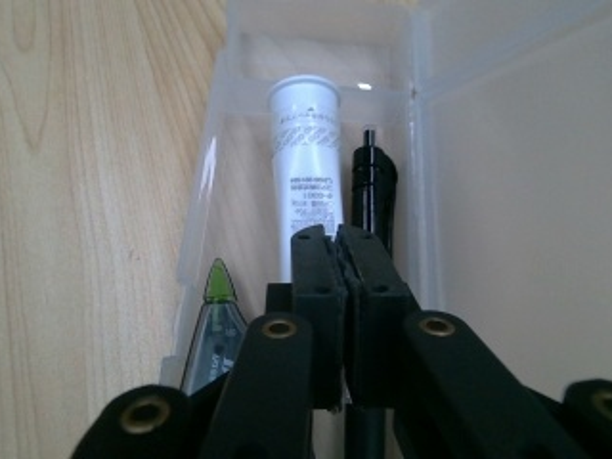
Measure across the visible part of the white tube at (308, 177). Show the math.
True size ≈ 1.8 cm
Edge pixels: (274, 179), (339, 176)
Size in pixels = sqrt((339 - 274)^2 + (179 - 176)^2) = 65 px
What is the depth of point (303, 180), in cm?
10.8
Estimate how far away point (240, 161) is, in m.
0.16
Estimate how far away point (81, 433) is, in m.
0.12
